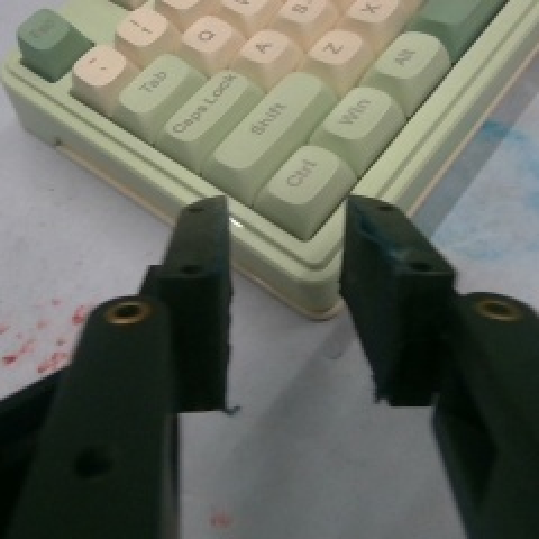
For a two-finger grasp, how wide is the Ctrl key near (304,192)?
2.3 cm

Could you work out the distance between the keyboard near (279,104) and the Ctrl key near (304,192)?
3.0 cm

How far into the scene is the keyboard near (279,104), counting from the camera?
13.4 cm

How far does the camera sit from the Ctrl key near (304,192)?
12.0 cm

